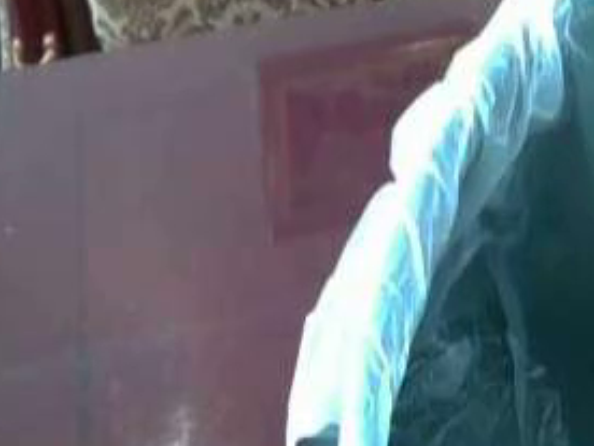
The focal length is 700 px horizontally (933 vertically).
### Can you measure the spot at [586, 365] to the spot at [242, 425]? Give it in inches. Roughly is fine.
The distance is about 11 inches.

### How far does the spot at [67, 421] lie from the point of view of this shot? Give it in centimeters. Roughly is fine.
That's 56 centimeters.

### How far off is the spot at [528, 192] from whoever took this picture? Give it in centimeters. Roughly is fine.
It's about 29 centimeters away.

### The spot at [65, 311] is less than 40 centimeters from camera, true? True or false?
false

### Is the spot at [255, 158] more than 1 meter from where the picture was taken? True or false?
false

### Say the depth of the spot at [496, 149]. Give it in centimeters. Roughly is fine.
About 25 centimeters from the camera.

